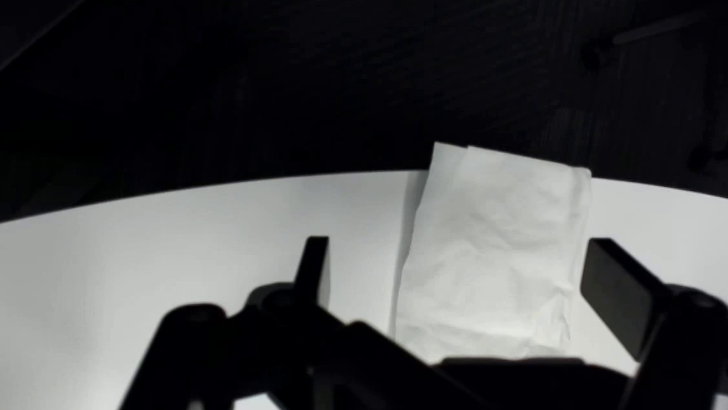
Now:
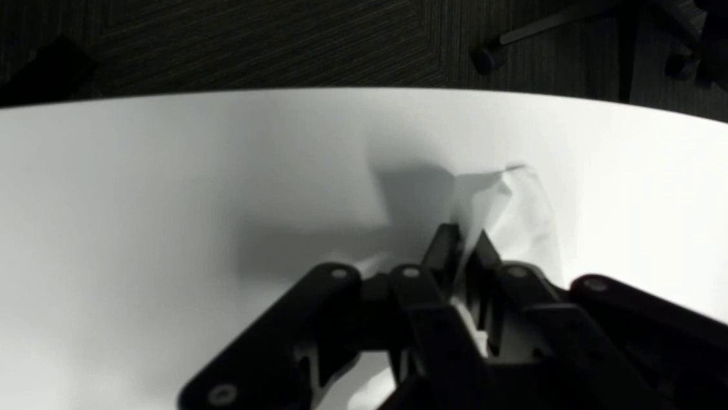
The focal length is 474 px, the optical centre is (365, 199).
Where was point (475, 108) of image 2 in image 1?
[538, 186]
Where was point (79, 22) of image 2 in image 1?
[234, 8]
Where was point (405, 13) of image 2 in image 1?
[520, 6]
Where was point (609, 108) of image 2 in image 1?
[640, 189]
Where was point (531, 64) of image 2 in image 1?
[644, 62]
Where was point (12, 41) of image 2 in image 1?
[184, 23]
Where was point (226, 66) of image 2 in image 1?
[349, 52]
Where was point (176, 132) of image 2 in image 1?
[358, 194]
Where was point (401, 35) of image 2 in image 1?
[513, 28]
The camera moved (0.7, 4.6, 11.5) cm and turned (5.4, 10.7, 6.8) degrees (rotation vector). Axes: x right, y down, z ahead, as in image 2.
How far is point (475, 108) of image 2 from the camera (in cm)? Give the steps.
Same point in image 1: (538, 186)
Lens distortion: small
Without the rotation = (538, 186) rotated by (-5.4, -10.7, -6.8) degrees = (443, 216)
Parallax in y = 216 - 108 = 108 px
Pixels from centre = 216 - 199 = 17 px
Depth = (focal length × move down - pixels from centre × move ahead) / parallax = (474 × 4.6 - 17 × 11.5) / 108 = (2180.4 - 195.5) / 108 = 1984.9 / 108 = 18.4 cm
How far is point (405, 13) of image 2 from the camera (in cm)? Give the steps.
Same point in image 1: (520, 6)
Lens distortion: small
Without the rotation = (520, 6) rotated by (-5.4, -10.7, -6.8) degrees = (404, 52)
Parallax in y = 52 - 13 = 39 px
Pixels from centre = 52 - 199 = -147 px
Depth = (focal length × move down - pixels from centre × move ahead) / parallax = (474 × 4.6 - (-147) × 11.5) / 39 = (2180.4 - (-1690.5)) / 39 = 3870.9 / 39 = 99.3 cm
